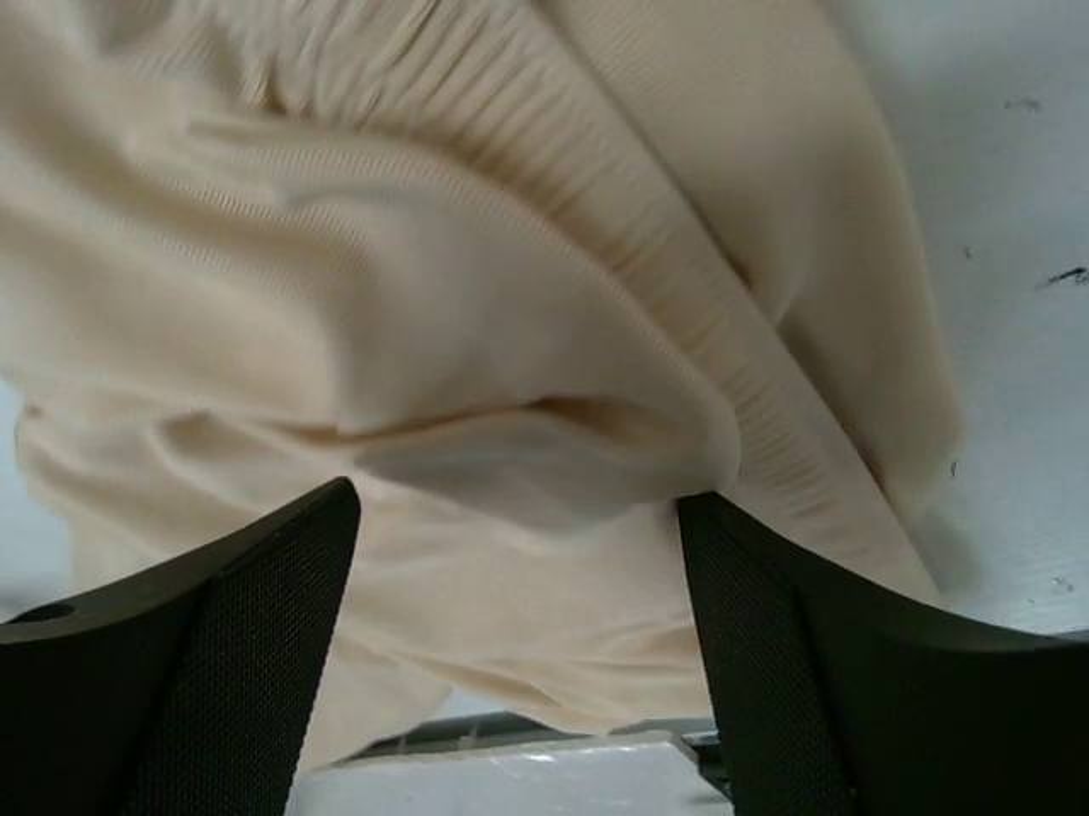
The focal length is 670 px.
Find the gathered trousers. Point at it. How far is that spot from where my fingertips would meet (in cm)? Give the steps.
Where the fingertips would meet: pixel (516, 492), depth: about 14.9 cm
Gathered trousers: pixel (509, 322), depth: about 12.8 cm
Forward = object depth - fingertip depth = 12.8 - 14.9 = -2.1 cm
Right of the fingertips: about 0.0 cm
Down from the fingertips: about -3.5 cm
Total distance = sqrt(forward^2 + right^2 + down^2) = sqrt((-2.1)^2 + 0.0^2 + (-3.5)^2) = 4.1 cm
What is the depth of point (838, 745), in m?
0.070
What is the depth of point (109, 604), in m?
0.078
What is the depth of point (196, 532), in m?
0.186
